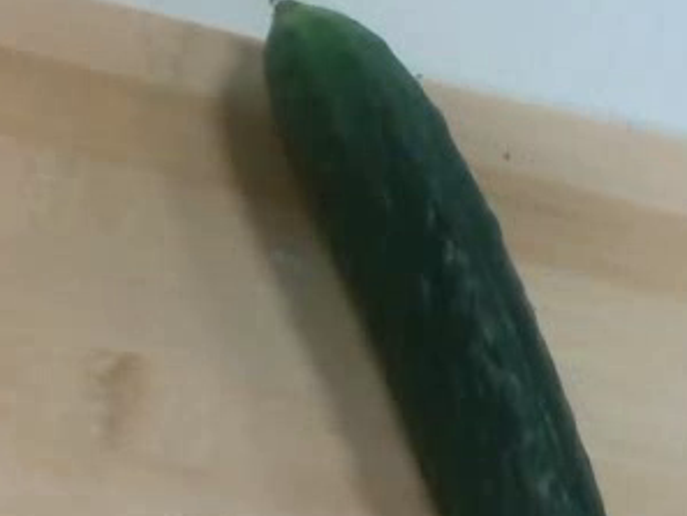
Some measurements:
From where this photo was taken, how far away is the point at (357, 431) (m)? roughly 0.349 meters
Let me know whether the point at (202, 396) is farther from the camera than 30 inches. no
